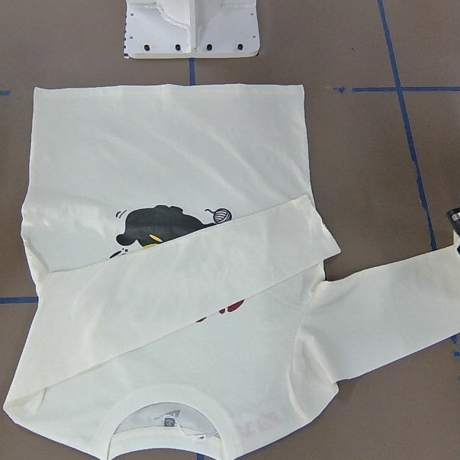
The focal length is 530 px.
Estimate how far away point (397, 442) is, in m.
0.755
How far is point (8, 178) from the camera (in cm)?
89.9
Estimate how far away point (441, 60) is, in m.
1.062
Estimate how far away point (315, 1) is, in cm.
112.0
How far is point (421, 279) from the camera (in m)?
0.856
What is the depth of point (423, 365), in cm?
80.7
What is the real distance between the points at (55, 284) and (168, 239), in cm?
19.0
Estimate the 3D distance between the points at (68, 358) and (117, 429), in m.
0.126
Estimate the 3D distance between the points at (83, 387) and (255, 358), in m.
0.256
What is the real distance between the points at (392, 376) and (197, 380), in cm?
29.2
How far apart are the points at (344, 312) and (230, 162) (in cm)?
32.4
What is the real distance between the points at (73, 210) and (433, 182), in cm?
62.8
